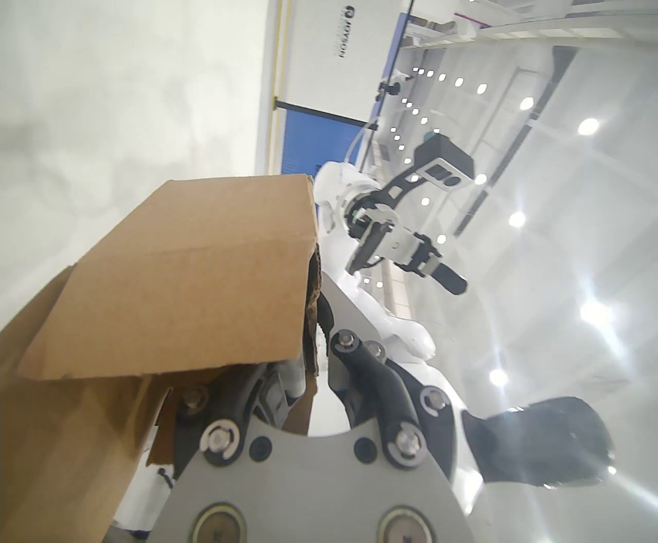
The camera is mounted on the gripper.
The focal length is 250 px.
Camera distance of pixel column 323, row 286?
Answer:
Approximately 119 millimetres.
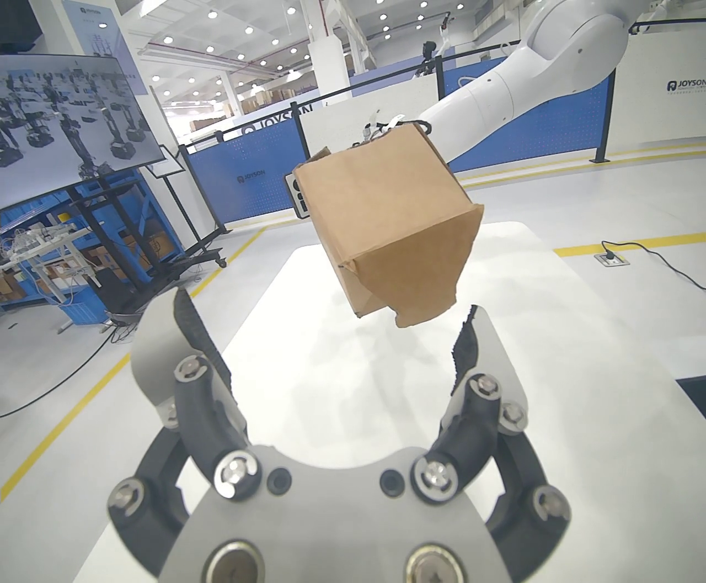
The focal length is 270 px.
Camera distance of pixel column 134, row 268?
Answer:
Approximately 2258 millimetres.
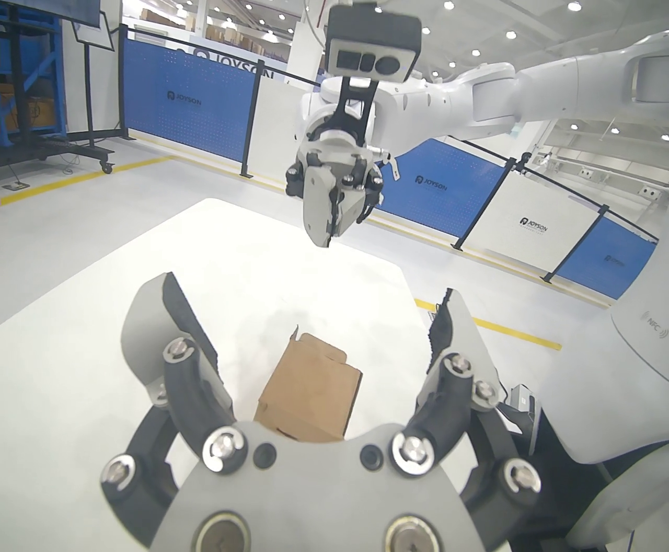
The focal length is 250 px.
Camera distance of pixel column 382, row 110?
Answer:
Approximately 322 millimetres.
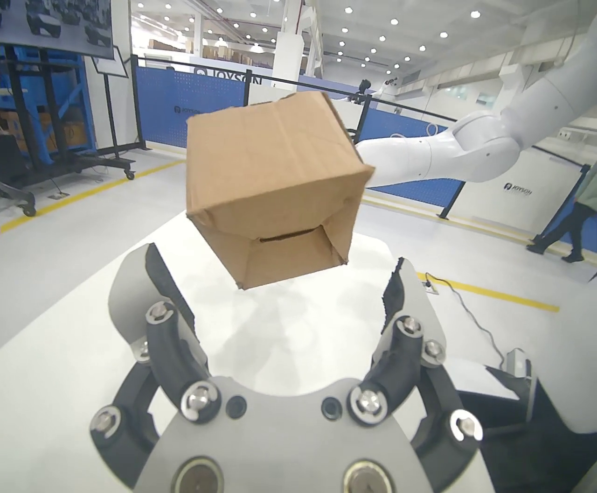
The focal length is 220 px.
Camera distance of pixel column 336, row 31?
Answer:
Approximately 4598 millimetres.
